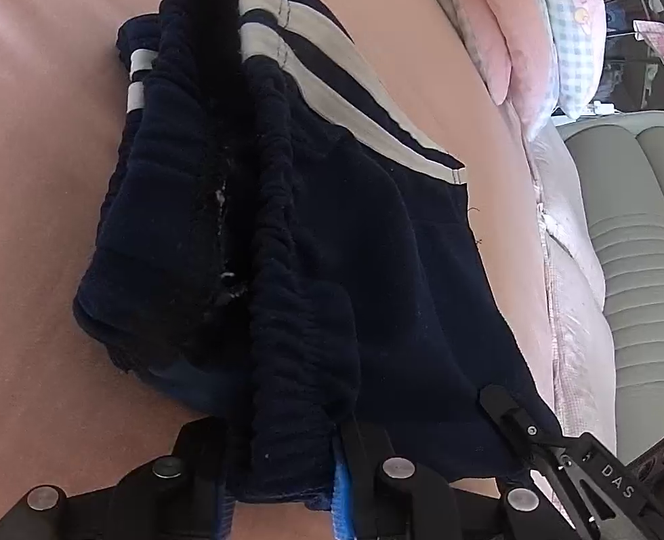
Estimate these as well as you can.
estimated 3D distance, pixel (266, 533) to pixel (43, 26) (cm): 17
estimated 3D distance, pixel (221, 139) to pixel (104, 304) (cm): 6
estimated 3D distance, pixel (152, 427) to pixel (140, 491) (cm): 3
